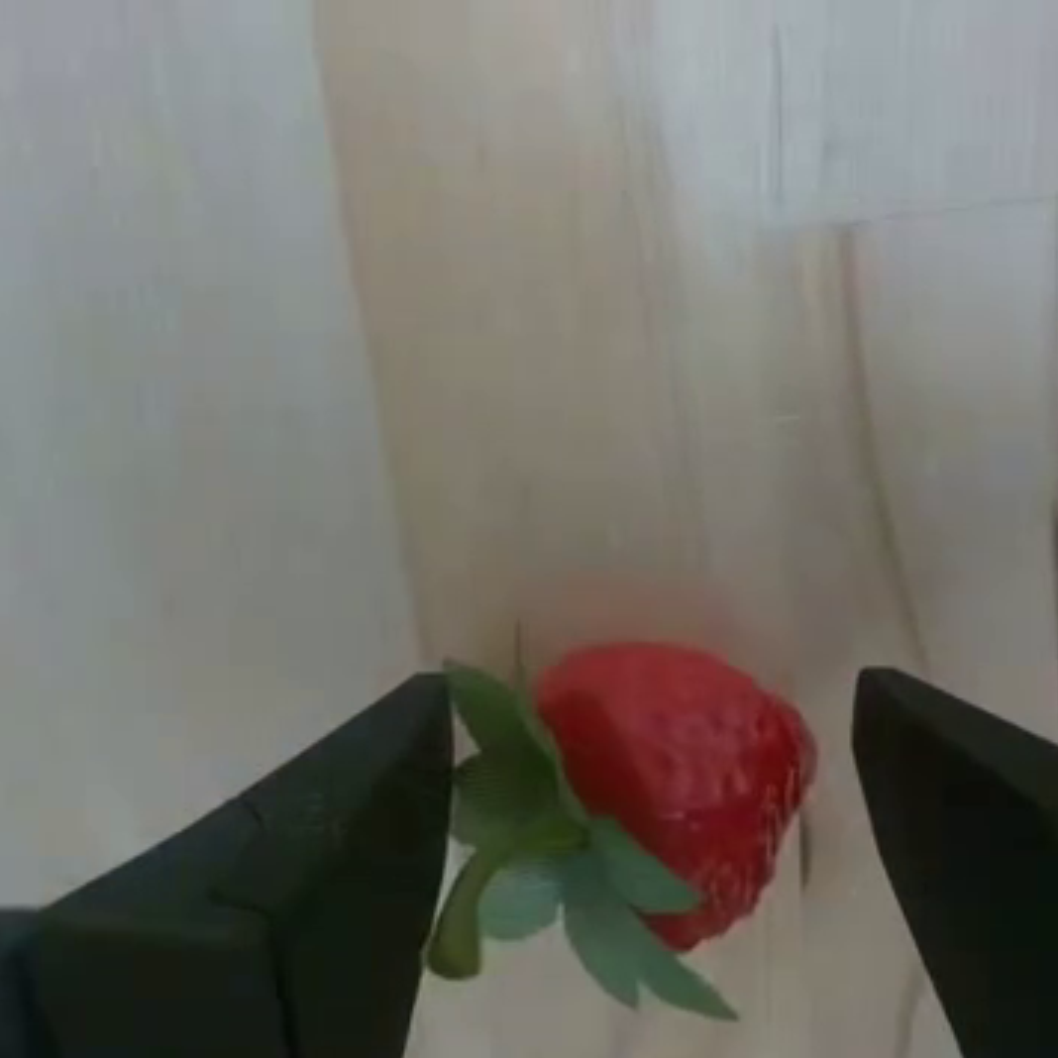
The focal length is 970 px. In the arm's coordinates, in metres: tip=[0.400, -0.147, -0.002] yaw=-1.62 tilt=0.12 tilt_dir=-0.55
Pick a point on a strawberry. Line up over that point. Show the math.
Strawberry: at (670, 780)
Going straight down, the gripper lands at: (657, 705)
Gap right in the picture ≈ 0.000 m
Gap up in the picture ≈ -0.006 m
Picture right, in the arm's axes = (cos(yaw), sin(yaw)) = (cos(-1.62), sin(-1.62)) = (-0.049, -0.999)
Picture up, in the arm's axes = (-sin(yaw), cos(yaw)) = (0.999, -0.049)
Move = gap right × picture right + gap up × picture up = 0.000 × (-0.049, -0.999) + (-0.006) × (0.999, -0.049) = (-0.006, 0.000) m
Target = tip + move = (0.400, -0.147) + (-0.006, 0.000) = (0.394, -0.147) m
Length of the move = √((-0.006)² + 0.000²) = 0.006 m
Already lined up (within 0.02 m)? 0.006 < 0.02, so yes
